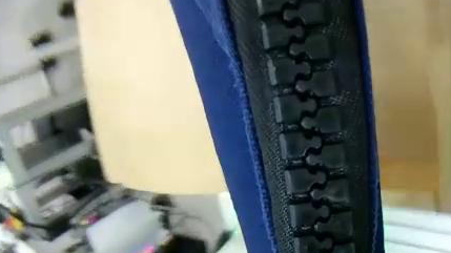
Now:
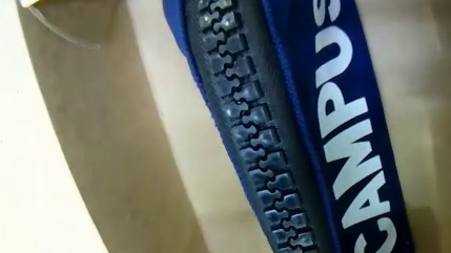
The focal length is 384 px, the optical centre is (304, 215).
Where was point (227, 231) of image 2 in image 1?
hidden
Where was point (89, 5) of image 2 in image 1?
out of view
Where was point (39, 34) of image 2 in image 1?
out of view
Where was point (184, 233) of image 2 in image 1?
hidden
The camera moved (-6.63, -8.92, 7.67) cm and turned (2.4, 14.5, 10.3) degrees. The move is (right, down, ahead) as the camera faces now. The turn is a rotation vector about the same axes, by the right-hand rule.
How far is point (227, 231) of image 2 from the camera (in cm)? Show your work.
Same point in image 1: hidden, so can't triangulate
Depth: about 26.3 cm
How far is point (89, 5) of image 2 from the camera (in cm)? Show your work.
Same point in image 1: out of view, so can't triangulate
Depth: about 15.8 cm
